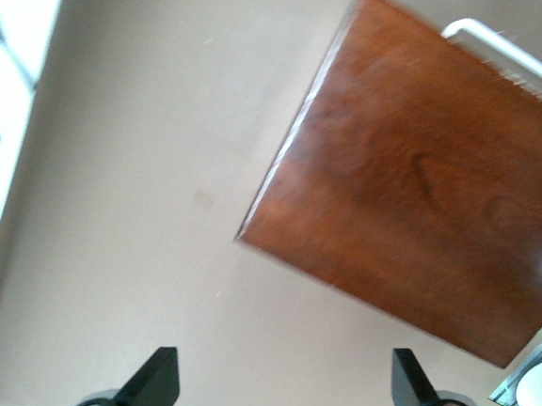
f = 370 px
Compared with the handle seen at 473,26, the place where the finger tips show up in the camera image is lower.
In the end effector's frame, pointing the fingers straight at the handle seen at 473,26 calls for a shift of 17.4 cm right and 24.0 cm up.
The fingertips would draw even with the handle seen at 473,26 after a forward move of 20.7 cm.
